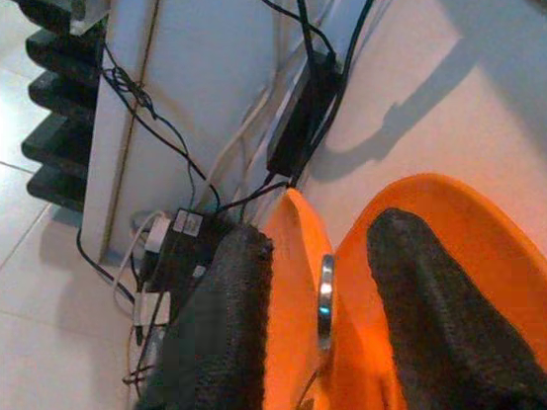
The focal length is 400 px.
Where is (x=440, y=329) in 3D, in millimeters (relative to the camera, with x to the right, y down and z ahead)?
(27, 20, 63)

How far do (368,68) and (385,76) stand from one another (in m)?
0.046

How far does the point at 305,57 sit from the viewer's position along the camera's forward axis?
1.381 feet

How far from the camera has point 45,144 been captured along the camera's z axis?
1.964 ft

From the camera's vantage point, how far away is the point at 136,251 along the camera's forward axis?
24.06 inches

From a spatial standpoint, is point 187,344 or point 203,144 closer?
point 187,344

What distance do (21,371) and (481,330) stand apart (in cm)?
66.2

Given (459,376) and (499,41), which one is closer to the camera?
(459,376)

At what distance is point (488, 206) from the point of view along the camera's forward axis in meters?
0.124

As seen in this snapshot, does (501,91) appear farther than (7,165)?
No

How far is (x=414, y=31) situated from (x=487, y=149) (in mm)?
150

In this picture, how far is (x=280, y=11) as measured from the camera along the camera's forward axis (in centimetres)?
37.9

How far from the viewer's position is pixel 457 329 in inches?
2.42

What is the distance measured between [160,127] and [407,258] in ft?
1.508

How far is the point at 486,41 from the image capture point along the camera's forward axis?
19.4 centimetres

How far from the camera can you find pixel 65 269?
2.194 feet

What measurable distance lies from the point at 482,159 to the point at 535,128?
1.01 inches

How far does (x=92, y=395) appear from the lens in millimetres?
568

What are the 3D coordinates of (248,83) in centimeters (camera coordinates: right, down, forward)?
(-2.7, -13.4, 44.4)

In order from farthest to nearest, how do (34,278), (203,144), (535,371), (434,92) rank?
(34,278), (203,144), (434,92), (535,371)

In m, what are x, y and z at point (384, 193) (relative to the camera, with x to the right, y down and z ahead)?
(0.053, -0.005, 0.187)

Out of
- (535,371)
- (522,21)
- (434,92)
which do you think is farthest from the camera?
(434,92)

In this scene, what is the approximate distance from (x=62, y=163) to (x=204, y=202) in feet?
0.738
